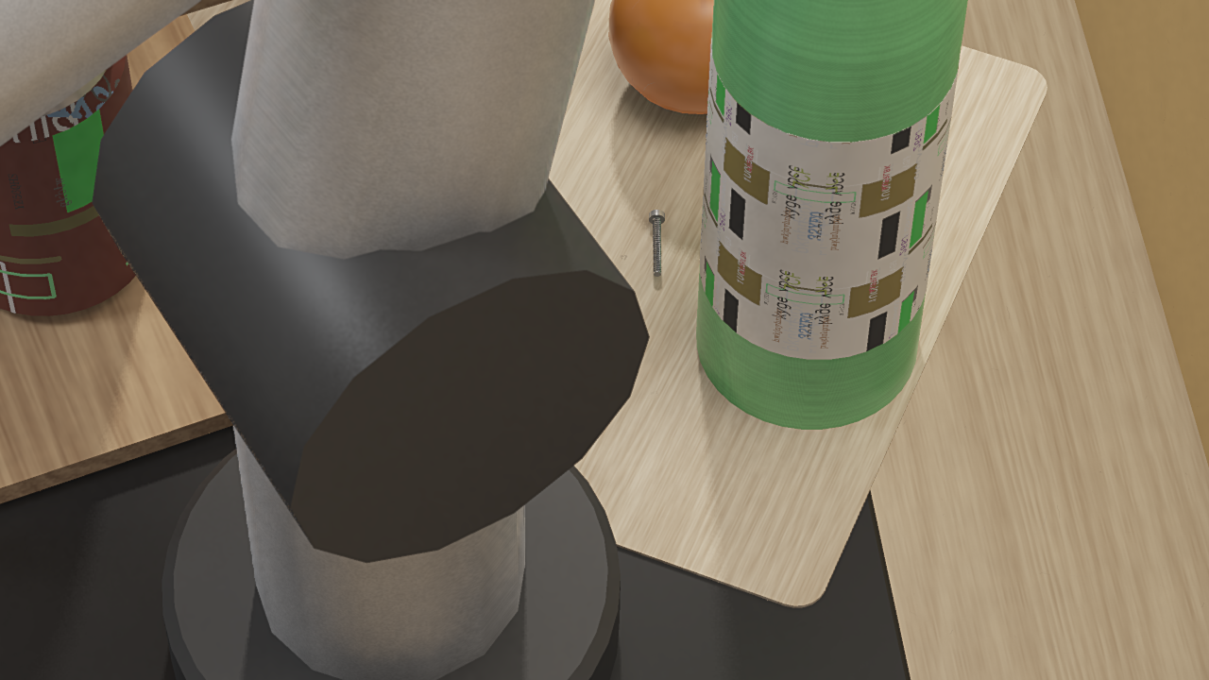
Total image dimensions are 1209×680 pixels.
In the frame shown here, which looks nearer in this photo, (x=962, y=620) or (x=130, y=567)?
(x=130, y=567)

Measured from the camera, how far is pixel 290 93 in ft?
2.70

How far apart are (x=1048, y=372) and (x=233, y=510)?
1.07m

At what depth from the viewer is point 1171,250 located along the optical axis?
2035mm

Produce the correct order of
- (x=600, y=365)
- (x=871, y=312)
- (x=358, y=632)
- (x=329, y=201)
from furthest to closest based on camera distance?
(x=871, y=312), (x=358, y=632), (x=600, y=365), (x=329, y=201)

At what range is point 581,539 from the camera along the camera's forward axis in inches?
40.97

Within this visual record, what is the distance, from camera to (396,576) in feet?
3.15

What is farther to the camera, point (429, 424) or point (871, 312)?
point (871, 312)

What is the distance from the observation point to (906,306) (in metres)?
1.07

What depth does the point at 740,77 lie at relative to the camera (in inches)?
38.90

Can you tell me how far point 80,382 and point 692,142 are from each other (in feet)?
0.78

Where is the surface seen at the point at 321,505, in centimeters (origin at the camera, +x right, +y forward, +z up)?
(-7.4, 86.9, -4.4)

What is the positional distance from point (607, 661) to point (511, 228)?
0.22 metres

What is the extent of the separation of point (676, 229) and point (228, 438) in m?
0.18

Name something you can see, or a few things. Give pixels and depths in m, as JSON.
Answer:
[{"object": "bolt", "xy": [656, 223], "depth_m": 1.156}]

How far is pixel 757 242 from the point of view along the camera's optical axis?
3.407ft

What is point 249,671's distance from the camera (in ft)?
3.32

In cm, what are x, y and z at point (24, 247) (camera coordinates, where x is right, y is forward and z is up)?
(-19.1, 108.7, 3.0)
